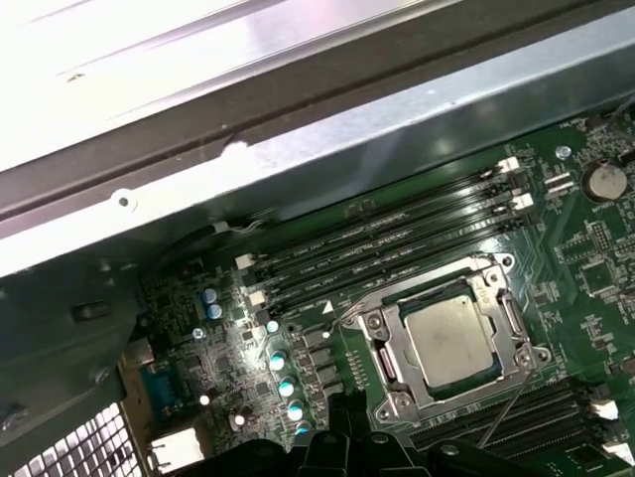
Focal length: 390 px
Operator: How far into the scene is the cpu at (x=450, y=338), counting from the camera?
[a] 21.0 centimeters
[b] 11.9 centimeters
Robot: [a]
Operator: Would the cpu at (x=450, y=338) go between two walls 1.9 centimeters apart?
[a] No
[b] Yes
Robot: [a]
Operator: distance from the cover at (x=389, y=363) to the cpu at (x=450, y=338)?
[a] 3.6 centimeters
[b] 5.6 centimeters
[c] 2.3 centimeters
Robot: [a]
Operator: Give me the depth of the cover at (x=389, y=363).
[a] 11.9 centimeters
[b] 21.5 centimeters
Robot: [b]
